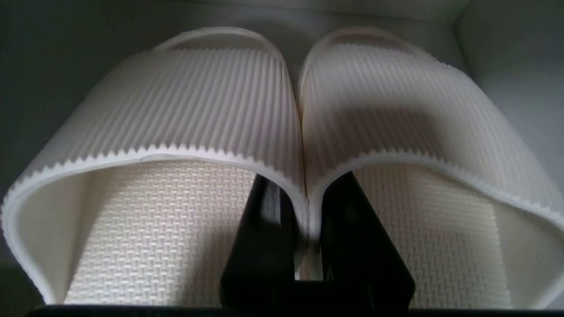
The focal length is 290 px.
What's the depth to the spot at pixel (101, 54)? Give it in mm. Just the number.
193
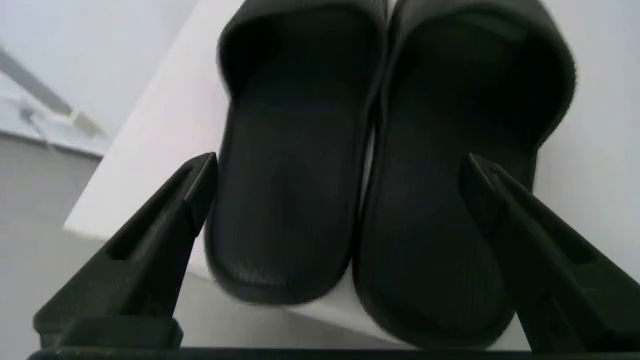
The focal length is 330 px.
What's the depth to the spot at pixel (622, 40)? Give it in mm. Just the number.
213
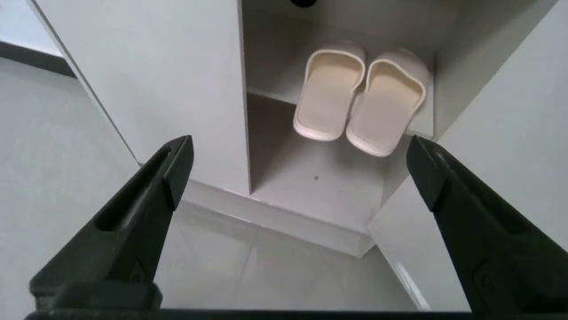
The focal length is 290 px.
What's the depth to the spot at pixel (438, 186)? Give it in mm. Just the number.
103
